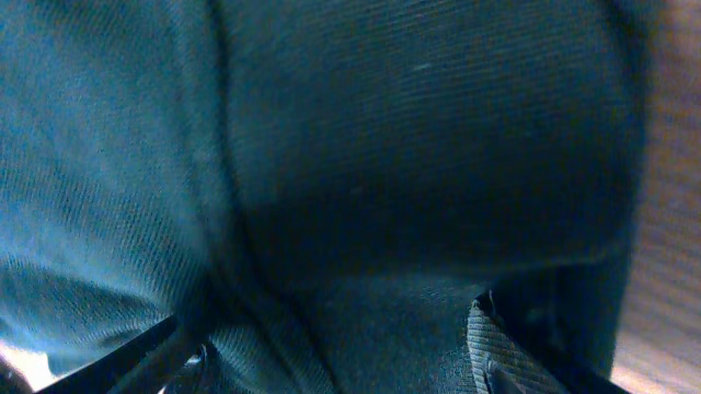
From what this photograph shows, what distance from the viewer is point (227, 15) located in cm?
8.5

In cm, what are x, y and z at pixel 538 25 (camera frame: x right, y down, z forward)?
(4.0, -3.6, 7.4)

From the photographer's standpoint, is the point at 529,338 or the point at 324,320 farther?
the point at 324,320

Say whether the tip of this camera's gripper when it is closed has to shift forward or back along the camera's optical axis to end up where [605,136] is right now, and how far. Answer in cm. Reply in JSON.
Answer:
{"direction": "back", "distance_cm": 1.8}

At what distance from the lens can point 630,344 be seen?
0.088 m

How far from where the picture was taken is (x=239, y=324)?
10.3 centimetres

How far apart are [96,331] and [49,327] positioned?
0.022 meters

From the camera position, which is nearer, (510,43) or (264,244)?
(510,43)

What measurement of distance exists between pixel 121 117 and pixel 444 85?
0.089 metres

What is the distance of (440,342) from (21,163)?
0.142 m

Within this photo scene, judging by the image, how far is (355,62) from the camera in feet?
0.278

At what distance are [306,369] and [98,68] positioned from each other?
0.352ft

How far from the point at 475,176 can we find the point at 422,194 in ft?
0.044

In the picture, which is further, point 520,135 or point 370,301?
point 370,301

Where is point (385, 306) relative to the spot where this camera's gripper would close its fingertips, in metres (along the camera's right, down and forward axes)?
(0.011, -0.003, 0.007)

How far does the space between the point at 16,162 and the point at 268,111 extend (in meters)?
0.089

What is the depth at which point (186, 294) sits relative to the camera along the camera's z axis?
101 millimetres

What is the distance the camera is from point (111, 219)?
0.349ft

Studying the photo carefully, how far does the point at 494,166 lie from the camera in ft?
0.276

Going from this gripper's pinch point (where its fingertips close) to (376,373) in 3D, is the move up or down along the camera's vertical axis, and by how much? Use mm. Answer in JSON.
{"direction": "down", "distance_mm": 21}

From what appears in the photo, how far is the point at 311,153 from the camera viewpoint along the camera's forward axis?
9.1 centimetres

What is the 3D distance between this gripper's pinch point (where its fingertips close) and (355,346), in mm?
19

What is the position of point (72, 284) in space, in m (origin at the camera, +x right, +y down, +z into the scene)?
(-0.089, 0.029, 0.115)

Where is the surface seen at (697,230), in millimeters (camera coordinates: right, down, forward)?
(76, 8, 76)

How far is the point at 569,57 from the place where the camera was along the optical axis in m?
0.074
